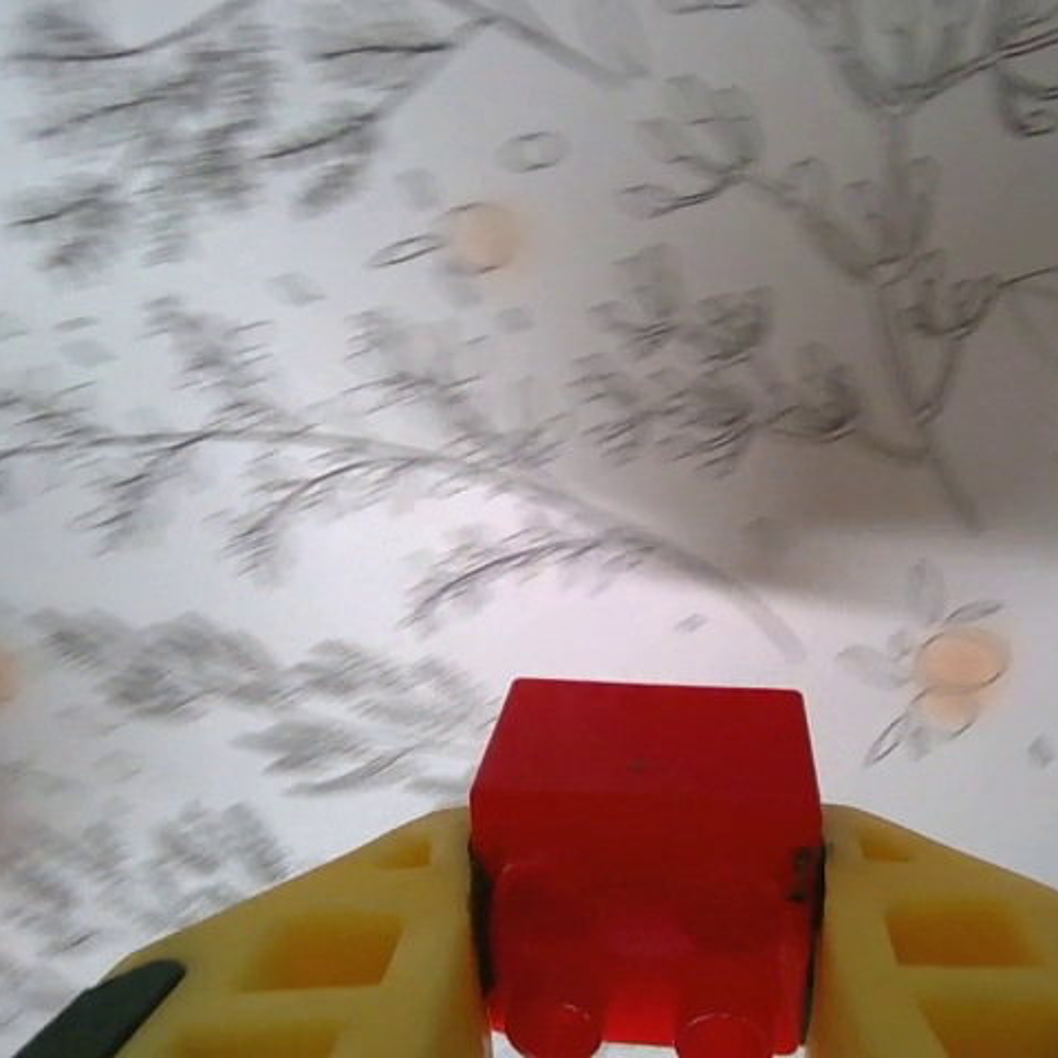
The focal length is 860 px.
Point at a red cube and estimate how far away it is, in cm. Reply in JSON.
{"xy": [649, 816], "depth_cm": 7.6}
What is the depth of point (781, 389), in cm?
11.8
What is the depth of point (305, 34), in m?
0.108
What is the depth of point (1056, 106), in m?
0.099
